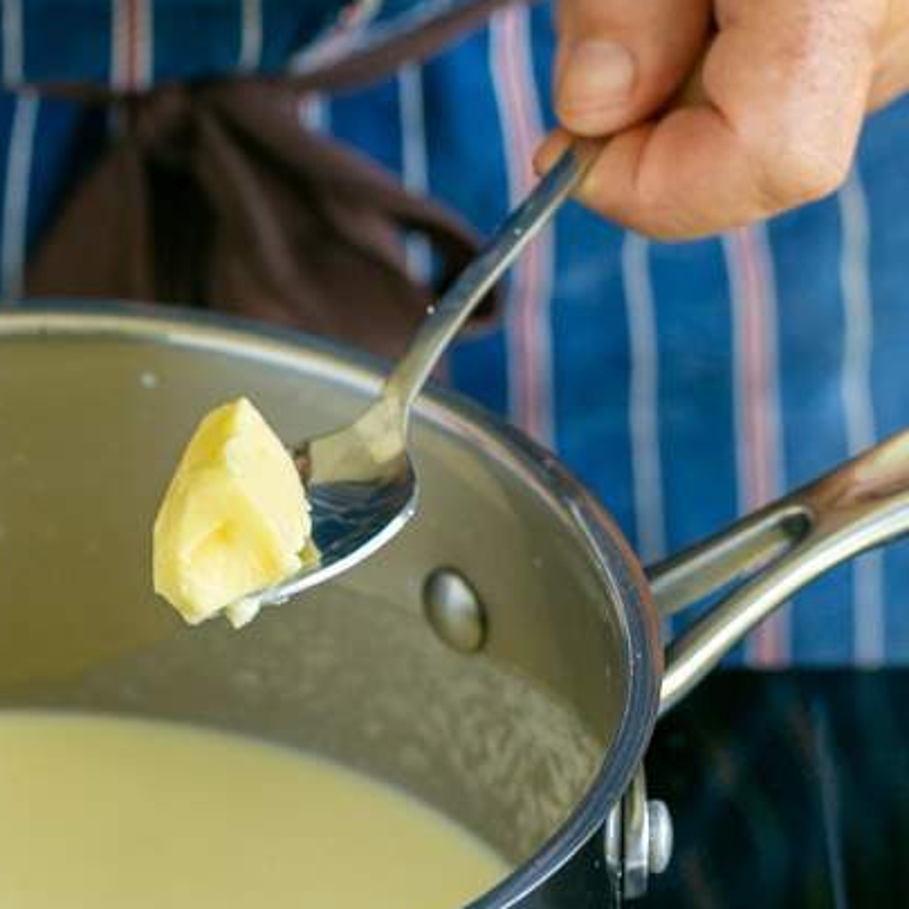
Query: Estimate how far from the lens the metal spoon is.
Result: 69.3 cm
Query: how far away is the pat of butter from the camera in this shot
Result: 65.9 cm
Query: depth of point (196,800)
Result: 76.7 cm
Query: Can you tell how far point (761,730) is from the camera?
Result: 76.7 cm
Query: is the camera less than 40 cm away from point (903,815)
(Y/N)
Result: N
